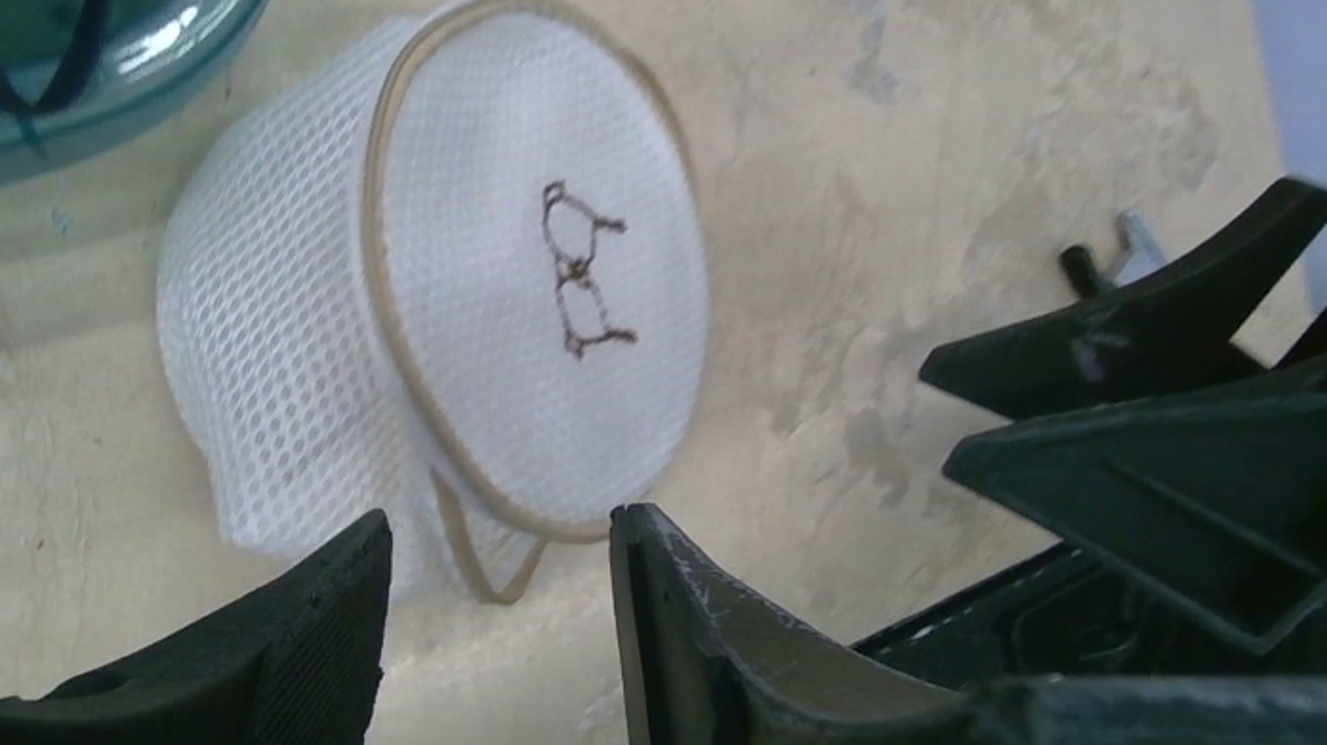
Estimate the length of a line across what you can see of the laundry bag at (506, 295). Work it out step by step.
Actual size ≈ 18.2 cm
Edge pixels: (170, 380), (703, 247)
Size in the image = √((703 − 170)² + (380 − 247)²) = 549 px
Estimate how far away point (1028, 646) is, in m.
0.39
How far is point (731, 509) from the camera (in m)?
0.34
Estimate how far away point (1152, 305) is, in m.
0.25
